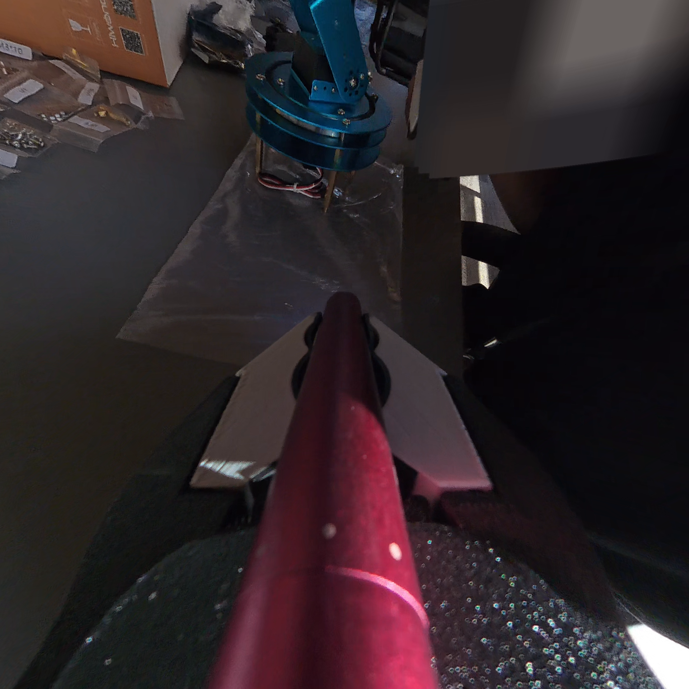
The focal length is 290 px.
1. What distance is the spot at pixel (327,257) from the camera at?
24.7 cm
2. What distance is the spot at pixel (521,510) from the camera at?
5.8 cm
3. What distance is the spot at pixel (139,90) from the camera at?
29.0 cm
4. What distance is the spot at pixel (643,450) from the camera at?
20.1 cm
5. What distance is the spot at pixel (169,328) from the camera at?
18.0 cm
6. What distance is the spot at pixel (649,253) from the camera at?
21.2 cm
